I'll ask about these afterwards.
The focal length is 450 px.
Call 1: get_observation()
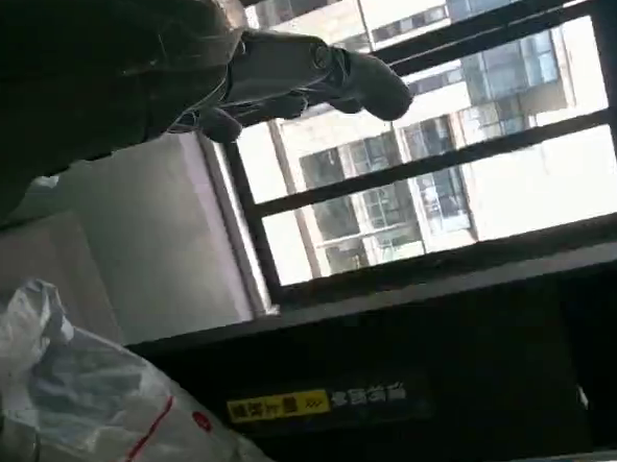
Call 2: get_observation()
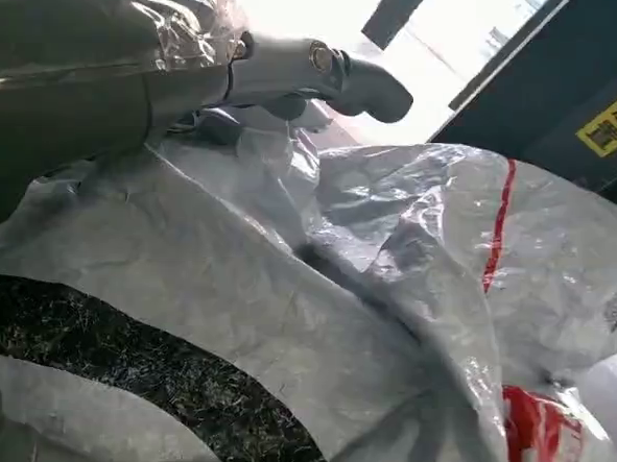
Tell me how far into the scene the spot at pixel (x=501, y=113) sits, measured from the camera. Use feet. 1 foot
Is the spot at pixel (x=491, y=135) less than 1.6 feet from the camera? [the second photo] yes
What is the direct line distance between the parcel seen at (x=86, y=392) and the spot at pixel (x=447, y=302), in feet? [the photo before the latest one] 1 foot
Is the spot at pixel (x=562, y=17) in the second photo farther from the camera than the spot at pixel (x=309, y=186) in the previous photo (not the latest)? no
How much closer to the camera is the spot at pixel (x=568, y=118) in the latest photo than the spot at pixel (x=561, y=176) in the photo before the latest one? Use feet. 7 feet
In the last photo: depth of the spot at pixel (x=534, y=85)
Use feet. 1 foot
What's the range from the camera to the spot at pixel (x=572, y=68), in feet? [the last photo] 1 foot
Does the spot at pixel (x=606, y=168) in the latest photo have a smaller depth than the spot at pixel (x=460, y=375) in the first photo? yes
